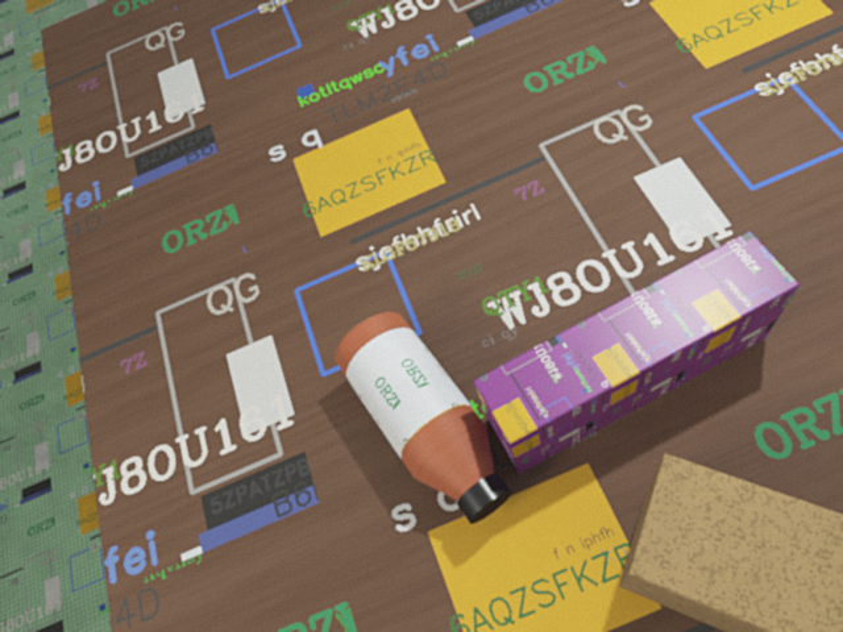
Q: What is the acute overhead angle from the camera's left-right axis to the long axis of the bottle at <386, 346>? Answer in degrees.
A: 56
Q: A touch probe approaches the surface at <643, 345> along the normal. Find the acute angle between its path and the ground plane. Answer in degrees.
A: 90
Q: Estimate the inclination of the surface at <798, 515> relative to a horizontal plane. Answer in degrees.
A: 0
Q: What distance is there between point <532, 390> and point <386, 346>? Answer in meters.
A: 0.099
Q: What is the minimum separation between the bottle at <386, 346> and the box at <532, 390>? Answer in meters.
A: 0.005
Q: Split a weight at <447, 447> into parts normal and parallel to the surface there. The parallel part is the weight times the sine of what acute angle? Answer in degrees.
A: 27
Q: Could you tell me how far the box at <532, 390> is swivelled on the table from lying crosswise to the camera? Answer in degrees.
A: 26
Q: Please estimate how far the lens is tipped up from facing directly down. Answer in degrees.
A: 28
